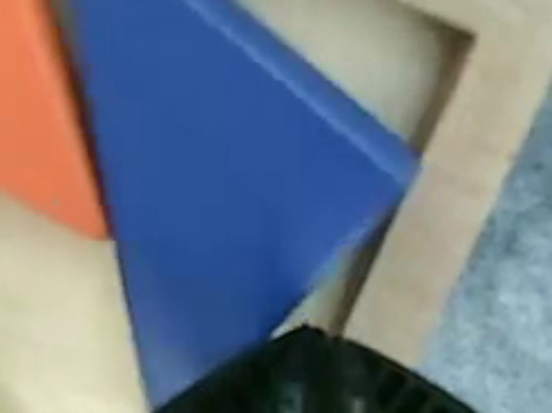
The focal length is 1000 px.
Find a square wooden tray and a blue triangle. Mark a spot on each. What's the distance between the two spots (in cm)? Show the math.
Square wooden tray: at (445, 34), depth ≈ 11.5 cm
Blue triangle: at (246, 170), depth ≈ 11.1 cm
Difference across the image ≈ 2.7 cm
Depth difference = 11.5 - 11.1 = 0.4 cm
Total distance = √(difference across the image² + depth difference²) = √(2.7² + 0.4²) = 2.7 cm
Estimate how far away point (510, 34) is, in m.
0.110
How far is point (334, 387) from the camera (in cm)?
11.1
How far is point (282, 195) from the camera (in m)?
0.112
